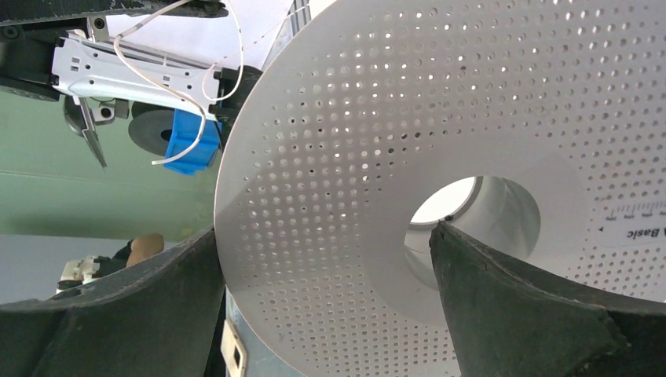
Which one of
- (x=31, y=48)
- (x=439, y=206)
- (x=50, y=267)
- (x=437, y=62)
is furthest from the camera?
(x=50, y=267)

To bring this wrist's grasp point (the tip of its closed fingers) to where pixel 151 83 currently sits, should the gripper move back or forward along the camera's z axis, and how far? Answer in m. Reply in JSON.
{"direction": "forward", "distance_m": 0.291}

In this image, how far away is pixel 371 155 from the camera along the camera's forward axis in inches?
4.33

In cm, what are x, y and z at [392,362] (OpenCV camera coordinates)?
(2.4, 7.4, 14.4)

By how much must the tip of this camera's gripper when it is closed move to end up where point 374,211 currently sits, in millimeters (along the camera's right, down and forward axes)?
(15, -9, -32)

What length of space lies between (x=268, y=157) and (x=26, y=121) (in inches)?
55.62

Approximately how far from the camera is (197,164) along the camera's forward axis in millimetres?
930

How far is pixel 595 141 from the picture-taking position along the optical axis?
11.4cm

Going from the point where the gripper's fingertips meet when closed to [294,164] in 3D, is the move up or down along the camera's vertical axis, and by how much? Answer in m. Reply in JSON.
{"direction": "up", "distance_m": 0.025}

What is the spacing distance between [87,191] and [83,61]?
1304 millimetres

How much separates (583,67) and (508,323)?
8.2 cm

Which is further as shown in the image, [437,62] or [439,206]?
[439,206]

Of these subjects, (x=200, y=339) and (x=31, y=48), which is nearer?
(x=200, y=339)

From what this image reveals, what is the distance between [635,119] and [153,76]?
48.6cm

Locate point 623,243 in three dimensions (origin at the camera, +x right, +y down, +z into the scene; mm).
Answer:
(112, 21, 130)

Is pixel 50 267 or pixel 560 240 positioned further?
pixel 50 267

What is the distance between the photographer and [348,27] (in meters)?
0.095

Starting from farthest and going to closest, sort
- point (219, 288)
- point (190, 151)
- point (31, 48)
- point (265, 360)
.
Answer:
point (190, 151)
point (265, 360)
point (31, 48)
point (219, 288)

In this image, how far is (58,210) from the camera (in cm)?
152.5

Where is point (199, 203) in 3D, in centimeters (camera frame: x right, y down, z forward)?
(-70.3, 7.8, 174.0)

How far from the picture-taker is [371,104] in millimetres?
104

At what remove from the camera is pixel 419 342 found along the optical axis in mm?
140

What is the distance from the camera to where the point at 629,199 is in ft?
0.404

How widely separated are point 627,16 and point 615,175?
0.053 meters

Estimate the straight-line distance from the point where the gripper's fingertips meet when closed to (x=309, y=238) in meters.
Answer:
0.030

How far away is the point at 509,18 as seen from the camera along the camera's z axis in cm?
9.8

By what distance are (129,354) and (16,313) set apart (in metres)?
0.032
